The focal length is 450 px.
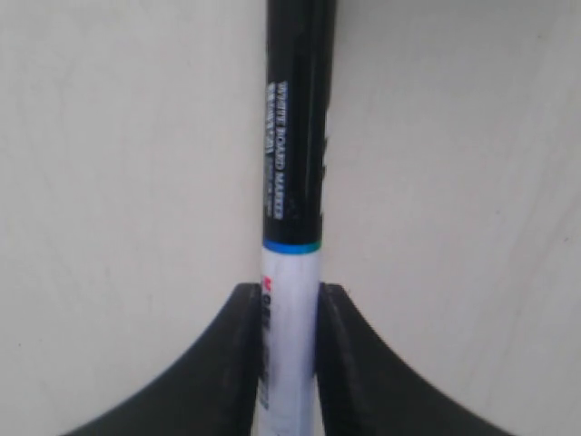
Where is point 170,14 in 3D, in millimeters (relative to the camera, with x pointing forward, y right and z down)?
(121, -32, -49)

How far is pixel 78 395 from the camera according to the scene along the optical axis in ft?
0.639

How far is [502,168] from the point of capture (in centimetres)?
12.7

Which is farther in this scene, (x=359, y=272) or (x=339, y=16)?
(x=359, y=272)

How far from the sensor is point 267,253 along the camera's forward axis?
105 mm

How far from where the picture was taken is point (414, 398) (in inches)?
2.72

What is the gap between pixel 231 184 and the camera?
141mm

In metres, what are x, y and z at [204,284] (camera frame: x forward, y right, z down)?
(0.160, -0.030, 0.031)

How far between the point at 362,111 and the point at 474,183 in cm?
3.9

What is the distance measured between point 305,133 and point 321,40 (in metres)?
0.019

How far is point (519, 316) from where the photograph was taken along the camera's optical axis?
14.8cm

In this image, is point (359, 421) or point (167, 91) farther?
point (167, 91)

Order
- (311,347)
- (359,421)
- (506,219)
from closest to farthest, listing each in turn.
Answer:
1. (359,421)
2. (311,347)
3. (506,219)

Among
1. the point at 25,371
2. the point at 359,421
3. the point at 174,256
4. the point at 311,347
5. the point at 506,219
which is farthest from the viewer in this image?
the point at 25,371

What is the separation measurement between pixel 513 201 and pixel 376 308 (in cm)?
5.6

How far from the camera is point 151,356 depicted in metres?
0.179

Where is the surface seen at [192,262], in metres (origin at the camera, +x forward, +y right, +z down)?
(0.156, -0.034, 0.022)

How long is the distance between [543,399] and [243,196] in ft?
0.426

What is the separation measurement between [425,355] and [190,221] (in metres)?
0.095

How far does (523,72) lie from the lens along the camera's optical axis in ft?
0.379

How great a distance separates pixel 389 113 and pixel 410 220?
3.5cm

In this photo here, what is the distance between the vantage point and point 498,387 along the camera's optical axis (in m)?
0.162
